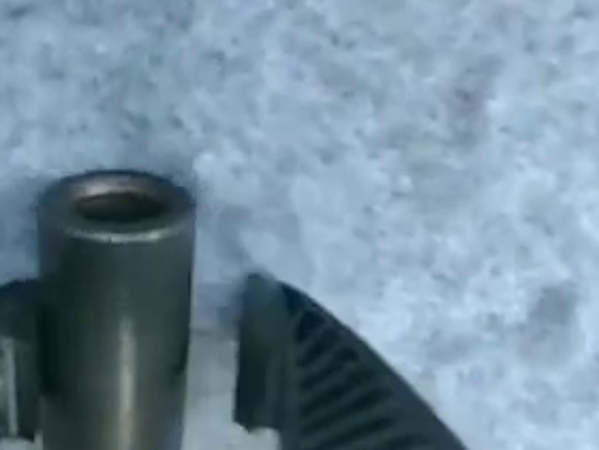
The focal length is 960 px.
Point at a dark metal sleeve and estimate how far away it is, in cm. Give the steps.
Position in the image: (116, 230)
Edges: (41, 328), (189, 328)
Apparent span = 189 − 41 = 148 px
Real span ≈ 1.7 cm
Distance = focal length × real span / apparent span = 960 × 1.7 / 148 = 11.0 cm
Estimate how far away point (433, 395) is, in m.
0.128
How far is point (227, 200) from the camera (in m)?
0.118
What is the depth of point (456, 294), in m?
0.122
